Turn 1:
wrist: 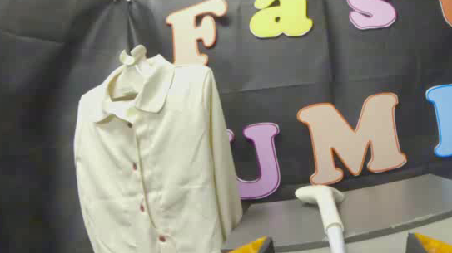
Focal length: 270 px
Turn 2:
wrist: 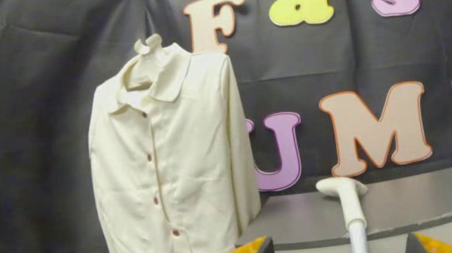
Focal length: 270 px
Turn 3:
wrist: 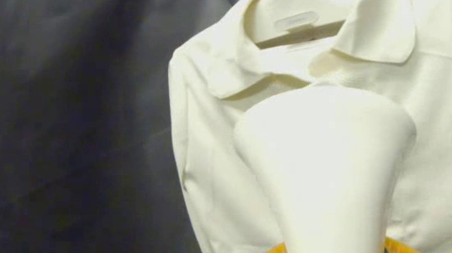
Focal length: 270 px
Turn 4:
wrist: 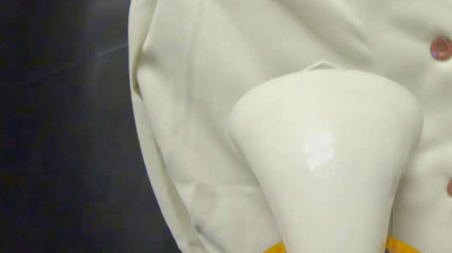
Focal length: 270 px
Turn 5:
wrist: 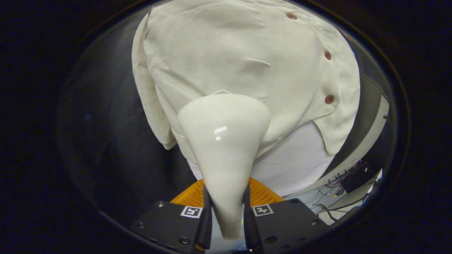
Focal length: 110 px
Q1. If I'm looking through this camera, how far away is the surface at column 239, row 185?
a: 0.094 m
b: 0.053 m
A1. a

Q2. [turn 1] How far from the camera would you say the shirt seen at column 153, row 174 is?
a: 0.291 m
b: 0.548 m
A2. b

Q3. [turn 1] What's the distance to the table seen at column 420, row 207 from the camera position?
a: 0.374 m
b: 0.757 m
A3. a

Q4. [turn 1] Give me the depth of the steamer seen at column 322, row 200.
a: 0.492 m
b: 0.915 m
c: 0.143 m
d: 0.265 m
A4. a

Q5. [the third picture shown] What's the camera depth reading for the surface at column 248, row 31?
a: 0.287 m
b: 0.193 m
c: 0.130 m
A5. a

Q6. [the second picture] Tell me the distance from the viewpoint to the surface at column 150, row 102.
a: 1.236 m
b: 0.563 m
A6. b

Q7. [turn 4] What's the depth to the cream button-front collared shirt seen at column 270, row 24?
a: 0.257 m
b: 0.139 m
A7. b

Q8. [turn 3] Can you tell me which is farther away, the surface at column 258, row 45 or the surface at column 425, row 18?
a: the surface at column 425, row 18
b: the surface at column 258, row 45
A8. b

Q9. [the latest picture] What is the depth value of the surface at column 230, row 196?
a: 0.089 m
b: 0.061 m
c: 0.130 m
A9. a

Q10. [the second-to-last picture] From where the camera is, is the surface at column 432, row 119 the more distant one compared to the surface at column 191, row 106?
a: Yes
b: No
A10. b

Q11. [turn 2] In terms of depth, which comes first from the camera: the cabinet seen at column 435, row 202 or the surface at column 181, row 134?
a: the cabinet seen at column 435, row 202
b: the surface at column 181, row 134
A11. a

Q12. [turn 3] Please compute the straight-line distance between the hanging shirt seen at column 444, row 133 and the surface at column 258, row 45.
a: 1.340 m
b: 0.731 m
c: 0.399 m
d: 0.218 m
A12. d

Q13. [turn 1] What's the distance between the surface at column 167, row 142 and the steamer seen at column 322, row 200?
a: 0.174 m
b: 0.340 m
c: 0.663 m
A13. b

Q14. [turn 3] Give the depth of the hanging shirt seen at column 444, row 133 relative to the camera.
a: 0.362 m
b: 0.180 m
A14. b

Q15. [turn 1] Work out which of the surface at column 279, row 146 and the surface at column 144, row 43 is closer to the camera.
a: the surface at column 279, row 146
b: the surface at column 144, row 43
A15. a

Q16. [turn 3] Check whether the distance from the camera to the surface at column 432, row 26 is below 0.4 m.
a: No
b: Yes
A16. b

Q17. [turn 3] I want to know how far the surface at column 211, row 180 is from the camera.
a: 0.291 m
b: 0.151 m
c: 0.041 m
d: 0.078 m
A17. a

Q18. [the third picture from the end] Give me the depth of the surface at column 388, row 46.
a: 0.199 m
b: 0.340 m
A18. a

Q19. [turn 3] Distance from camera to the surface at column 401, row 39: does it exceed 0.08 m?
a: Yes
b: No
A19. a

